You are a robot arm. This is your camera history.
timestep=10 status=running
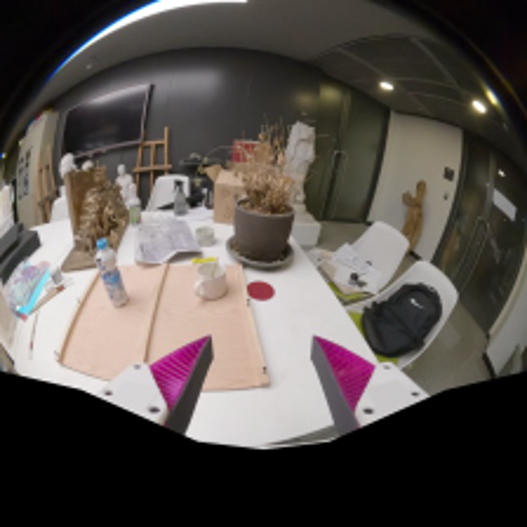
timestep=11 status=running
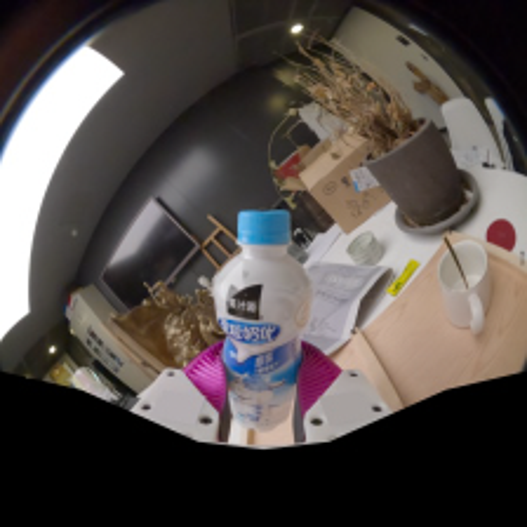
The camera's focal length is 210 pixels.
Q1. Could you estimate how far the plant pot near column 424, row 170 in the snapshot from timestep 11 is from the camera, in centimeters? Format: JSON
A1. {"value_cm": 25.5}

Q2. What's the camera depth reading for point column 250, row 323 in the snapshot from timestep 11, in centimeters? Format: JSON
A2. {"value_cm": 9.1}

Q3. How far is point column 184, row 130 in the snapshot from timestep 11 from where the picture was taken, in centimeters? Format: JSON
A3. {"value_cm": 210.1}

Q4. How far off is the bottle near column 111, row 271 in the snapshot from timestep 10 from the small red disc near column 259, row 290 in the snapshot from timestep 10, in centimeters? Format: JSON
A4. {"value_cm": 45.3}

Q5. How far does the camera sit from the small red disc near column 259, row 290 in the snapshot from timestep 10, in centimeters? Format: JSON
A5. {"value_cm": 65.5}

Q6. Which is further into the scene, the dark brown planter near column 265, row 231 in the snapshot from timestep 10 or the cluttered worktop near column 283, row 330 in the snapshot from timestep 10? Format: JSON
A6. {"value": "dark brown planter"}

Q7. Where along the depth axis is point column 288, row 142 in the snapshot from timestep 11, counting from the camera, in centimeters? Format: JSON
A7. {"value_cm": 220.5}

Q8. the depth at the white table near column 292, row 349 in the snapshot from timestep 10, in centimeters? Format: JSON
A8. {"value_cm": 48.1}

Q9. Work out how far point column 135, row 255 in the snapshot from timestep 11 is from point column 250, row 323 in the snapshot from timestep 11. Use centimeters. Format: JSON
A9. {"value_cm": 277.7}

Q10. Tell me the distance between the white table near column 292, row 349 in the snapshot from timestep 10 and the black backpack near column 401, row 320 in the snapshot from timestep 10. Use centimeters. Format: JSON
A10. {"value_cm": 65.7}

